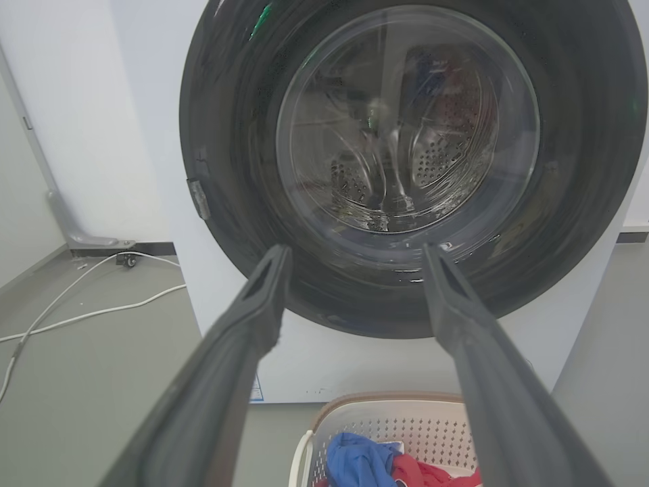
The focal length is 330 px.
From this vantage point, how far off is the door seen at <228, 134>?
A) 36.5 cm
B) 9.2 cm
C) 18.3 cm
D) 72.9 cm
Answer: A
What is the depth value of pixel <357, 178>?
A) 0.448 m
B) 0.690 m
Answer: A
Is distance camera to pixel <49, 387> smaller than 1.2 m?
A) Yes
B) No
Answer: A
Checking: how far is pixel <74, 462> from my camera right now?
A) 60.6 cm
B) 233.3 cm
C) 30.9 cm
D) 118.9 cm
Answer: A
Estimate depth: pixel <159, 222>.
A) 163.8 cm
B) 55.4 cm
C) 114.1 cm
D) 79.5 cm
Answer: C
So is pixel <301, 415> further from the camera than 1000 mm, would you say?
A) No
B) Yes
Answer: A
